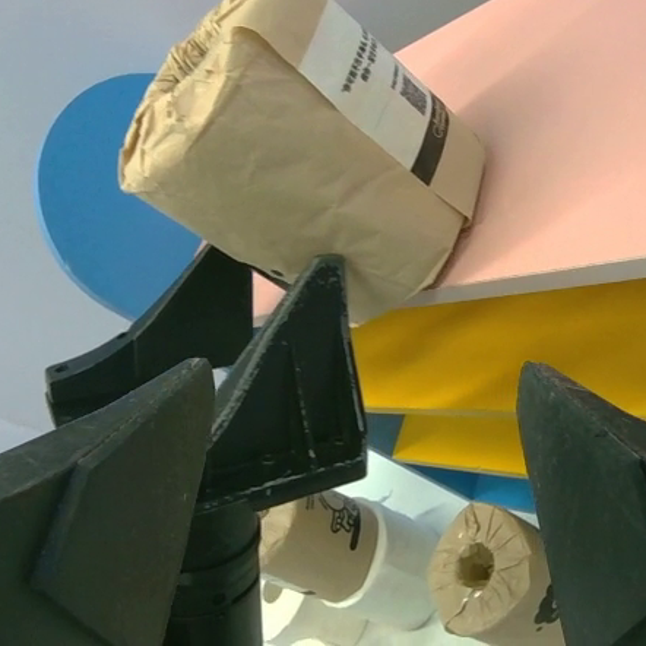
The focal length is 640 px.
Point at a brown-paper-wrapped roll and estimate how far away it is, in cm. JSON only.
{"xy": [297, 149], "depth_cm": 22.1}
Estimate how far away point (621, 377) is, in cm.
32.9
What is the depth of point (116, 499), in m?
0.093
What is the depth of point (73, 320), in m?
0.764
